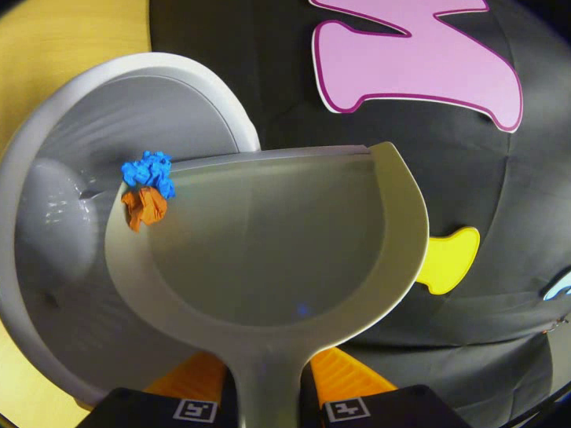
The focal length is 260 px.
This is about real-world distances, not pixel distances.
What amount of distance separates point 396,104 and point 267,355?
317 mm

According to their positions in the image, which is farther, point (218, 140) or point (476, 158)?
point (476, 158)

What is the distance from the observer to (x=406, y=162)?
0.298 m

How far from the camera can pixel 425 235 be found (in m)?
0.127

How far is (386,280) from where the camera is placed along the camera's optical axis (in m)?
0.136

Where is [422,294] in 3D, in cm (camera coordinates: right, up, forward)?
(24.8, -15.7, 37.9)

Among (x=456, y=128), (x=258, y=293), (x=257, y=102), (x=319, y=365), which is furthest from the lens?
(x=257, y=102)

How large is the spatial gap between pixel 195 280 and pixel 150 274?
32mm

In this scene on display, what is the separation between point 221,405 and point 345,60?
0.364 meters

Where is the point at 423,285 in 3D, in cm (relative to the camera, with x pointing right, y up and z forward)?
(24.0, -13.5, 36.9)

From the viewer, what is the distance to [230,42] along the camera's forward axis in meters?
0.274

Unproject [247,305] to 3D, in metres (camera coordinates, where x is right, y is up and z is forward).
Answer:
(-0.024, -0.066, 0.149)

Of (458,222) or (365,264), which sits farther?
(458,222)

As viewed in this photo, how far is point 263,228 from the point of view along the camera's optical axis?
6.75 inches

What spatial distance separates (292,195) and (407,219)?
81mm

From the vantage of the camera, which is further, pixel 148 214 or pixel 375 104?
pixel 375 104

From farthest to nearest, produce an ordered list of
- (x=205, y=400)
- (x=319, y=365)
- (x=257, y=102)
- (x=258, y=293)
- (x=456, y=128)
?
(x=257, y=102)
(x=456, y=128)
(x=258, y=293)
(x=319, y=365)
(x=205, y=400)

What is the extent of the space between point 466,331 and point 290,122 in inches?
23.88

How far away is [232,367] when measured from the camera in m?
0.091

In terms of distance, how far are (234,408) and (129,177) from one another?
169 mm

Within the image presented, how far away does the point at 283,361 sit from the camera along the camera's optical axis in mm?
98

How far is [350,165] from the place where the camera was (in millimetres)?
183

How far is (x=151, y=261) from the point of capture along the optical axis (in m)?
0.158
